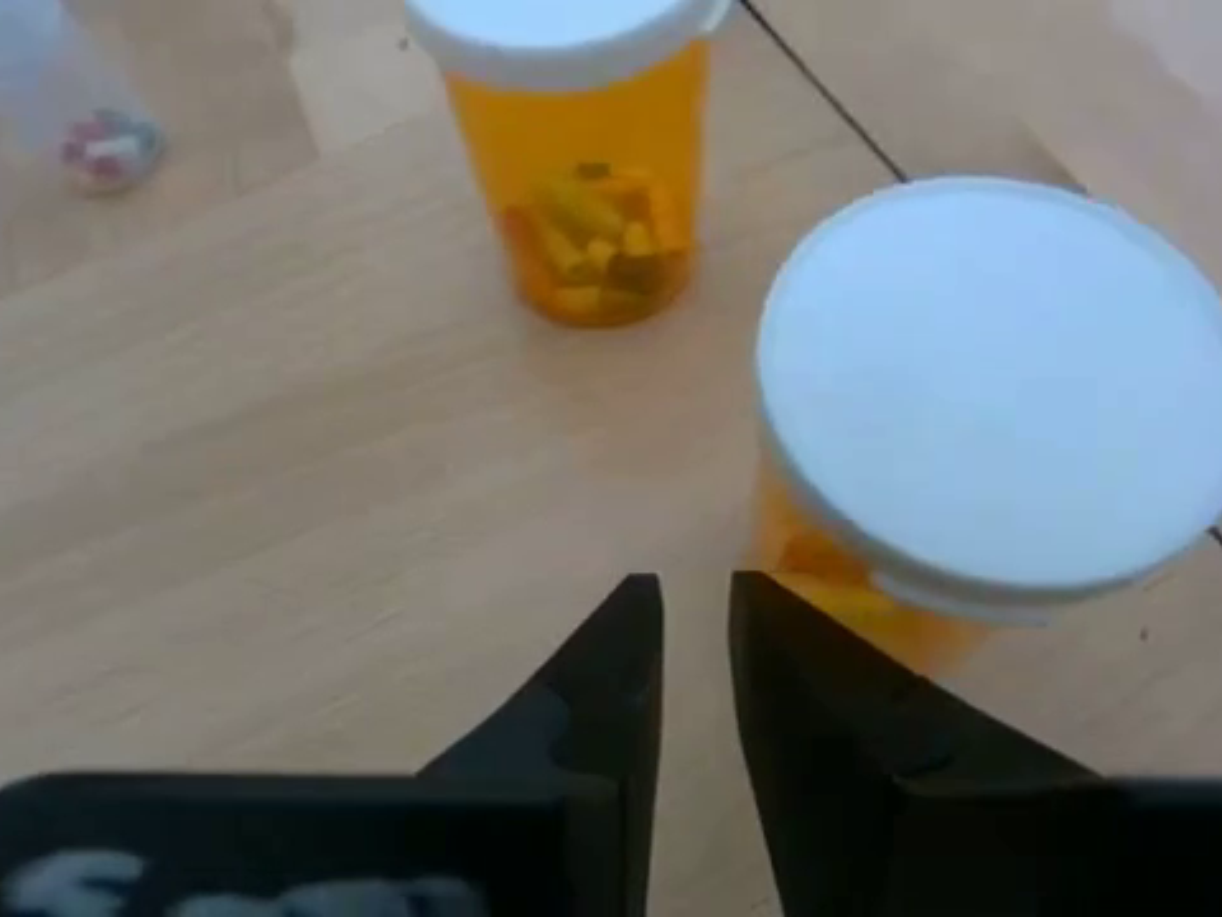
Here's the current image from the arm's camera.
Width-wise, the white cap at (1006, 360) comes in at 2 inches.
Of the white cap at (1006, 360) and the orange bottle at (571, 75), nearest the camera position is the white cap.
